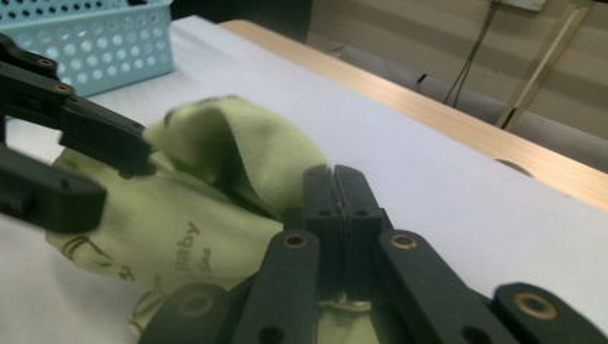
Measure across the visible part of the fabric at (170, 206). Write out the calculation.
Physical size ≈ 11.5 cm
Edge pixels: (67, 257), (309, 140)
Apparent size = √((309 - 67)² + (257 - 140)²) = 269 px
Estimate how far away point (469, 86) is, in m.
1.284
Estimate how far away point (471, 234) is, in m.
0.239
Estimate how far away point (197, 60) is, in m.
0.425
